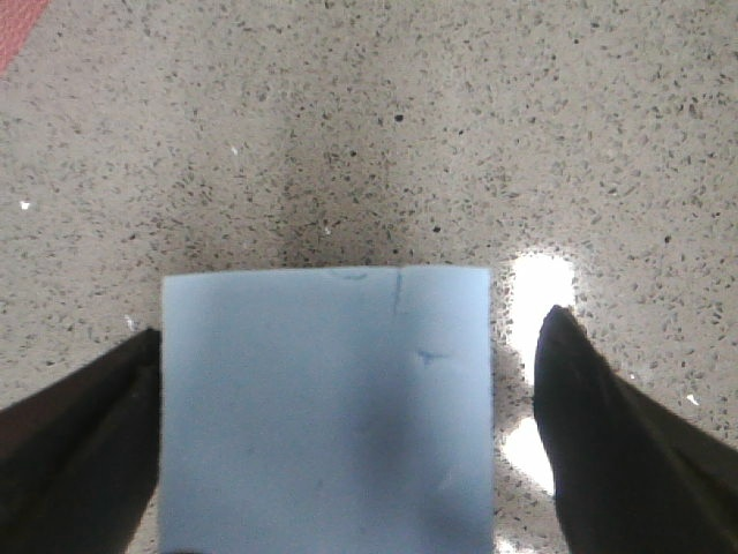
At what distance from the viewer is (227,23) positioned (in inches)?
9.41

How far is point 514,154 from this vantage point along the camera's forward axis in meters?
0.220

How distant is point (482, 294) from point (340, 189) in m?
0.135

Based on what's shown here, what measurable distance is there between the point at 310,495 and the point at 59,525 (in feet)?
0.129

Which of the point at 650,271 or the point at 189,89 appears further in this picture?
the point at 189,89

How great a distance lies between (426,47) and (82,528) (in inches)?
8.01

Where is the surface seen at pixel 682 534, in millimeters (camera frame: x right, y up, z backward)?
(37, -33, -67)

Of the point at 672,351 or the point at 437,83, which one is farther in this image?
the point at 437,83

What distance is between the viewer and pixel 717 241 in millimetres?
208

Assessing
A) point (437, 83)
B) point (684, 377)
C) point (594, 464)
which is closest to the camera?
point (594, 464)

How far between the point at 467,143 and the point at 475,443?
0.148 m

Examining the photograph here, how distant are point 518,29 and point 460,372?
0.173 m

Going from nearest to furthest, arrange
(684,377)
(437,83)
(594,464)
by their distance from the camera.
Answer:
(594,464), (684,377), (437,83)

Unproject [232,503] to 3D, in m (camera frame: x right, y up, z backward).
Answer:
(-0.023, -0.042, -0.095)

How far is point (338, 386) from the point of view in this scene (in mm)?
97

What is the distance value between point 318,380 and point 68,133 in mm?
201

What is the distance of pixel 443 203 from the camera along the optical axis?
220mm

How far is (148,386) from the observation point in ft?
0.297

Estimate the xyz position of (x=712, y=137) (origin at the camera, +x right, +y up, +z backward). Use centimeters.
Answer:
(12.7, 4.2, -21.2)

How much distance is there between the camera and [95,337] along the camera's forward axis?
230mm

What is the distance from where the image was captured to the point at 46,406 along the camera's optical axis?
2.89 inches

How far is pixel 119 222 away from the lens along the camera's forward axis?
23.5cm

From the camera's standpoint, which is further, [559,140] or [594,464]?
[559,140]
